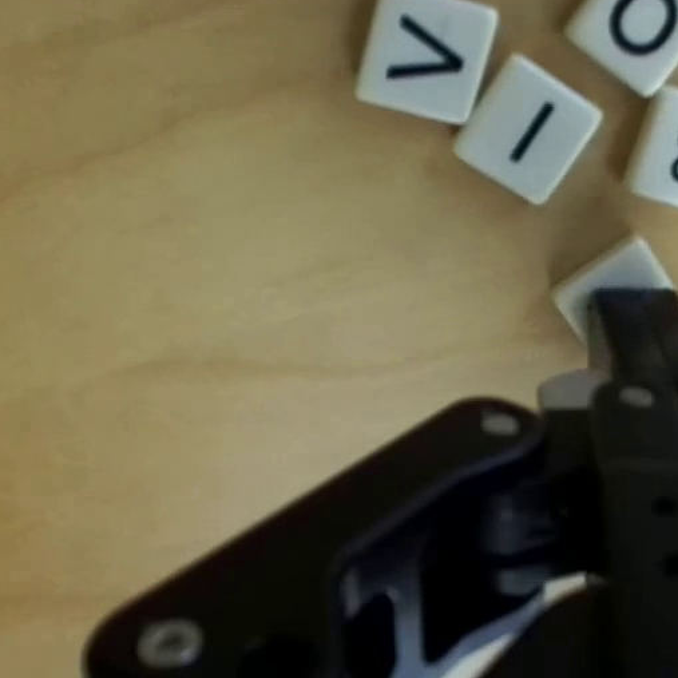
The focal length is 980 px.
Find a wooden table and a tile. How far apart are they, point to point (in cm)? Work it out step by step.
Wooden table: pixel (3, 281), depth ≈ 15.3 cm
Tile: pixel (609, 273), depth ≈ 17.2 cm
Gap in the image plane ≈ 9.7 cm
Depth gap = 17.2 − 15.3 = 1.9 cm
Distance = √(gap in the image plane² + depth gap²) = √(9.7² + 1.9²) = 9.9 cm
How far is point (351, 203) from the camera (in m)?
0.16
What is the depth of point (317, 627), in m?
0.09
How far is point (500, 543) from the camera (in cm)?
12.3
